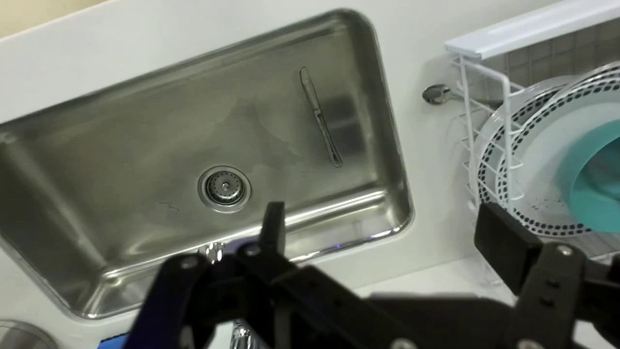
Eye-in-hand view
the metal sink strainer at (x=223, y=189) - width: 11.3 centimeters.
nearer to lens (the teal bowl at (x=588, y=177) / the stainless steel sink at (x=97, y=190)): The teal bowl.
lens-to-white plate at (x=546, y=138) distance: 51.7 centimeters.
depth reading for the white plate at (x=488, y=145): 54.6 centimeters.
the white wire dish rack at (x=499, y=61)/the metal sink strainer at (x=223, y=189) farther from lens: The metal sink strainer.
